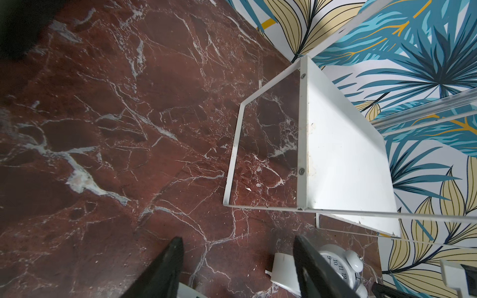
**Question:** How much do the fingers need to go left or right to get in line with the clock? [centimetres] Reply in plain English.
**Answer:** Taken left-right from the claw, the clock is located 21.0 cm right.

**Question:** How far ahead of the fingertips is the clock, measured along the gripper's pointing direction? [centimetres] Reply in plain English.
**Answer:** The remaining forward travel before the fingers are even with the clock is 13.4 cm.

